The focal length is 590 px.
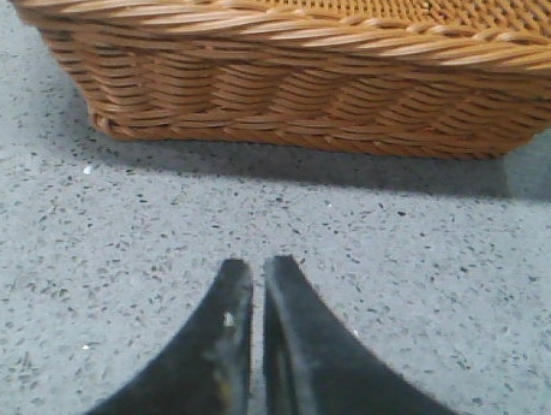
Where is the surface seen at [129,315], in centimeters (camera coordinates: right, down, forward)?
(-4.0, 3.0, 16.5)

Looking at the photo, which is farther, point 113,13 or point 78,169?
point 78,169

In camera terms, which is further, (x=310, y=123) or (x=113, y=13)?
(x=310, y=123)

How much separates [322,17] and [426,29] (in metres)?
0.034

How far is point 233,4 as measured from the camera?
173 mm

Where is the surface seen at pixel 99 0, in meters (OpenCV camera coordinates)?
(-0.048, -0.057, 0.158)

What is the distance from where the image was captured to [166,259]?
0.601 ft

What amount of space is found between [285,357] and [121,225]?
0.121m

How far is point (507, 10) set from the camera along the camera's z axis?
0.287 meters

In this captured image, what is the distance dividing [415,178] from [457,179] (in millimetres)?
18

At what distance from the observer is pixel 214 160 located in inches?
8.87

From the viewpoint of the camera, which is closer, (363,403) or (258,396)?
(363,403)

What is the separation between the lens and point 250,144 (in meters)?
0.237

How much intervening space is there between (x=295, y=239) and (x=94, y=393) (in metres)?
0.081

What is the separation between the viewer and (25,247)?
0.581ft

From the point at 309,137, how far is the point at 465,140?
0.061 meters

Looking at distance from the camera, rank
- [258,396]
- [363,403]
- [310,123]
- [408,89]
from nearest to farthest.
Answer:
[363,403] → [258,396] → [408,89] → [310,123]

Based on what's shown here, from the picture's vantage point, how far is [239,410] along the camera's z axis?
0.064 metres

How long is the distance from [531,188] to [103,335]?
0.178m

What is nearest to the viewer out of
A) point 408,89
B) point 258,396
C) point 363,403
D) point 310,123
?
point 363,403

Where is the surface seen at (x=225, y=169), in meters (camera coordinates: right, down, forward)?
(-0.019, -0.015, 0.222)

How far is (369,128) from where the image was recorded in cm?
22.3

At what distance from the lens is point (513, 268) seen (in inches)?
8.14
